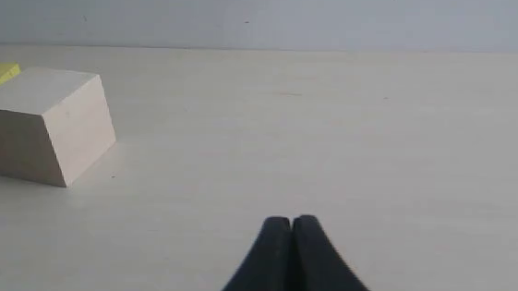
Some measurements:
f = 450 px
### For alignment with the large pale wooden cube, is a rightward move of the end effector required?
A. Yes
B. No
B.

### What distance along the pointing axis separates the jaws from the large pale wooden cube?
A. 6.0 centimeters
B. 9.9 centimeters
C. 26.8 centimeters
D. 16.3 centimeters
C.

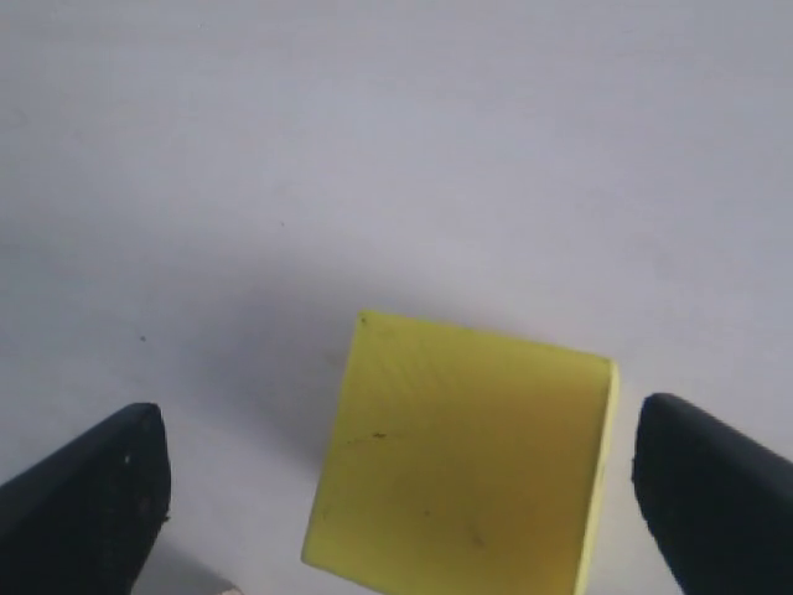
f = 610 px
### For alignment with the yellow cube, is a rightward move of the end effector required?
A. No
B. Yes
B.

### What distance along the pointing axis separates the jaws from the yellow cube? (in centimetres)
0.6 centimeters

